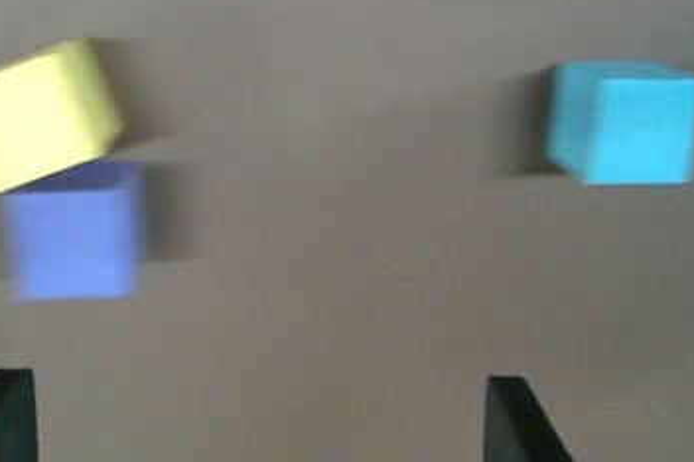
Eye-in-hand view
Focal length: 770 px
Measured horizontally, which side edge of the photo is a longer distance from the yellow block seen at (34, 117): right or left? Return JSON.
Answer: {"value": "right"}
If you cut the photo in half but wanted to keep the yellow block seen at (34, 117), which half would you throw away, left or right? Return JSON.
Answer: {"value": "right"}
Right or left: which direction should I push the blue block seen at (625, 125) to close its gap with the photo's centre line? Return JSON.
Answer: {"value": "left"}
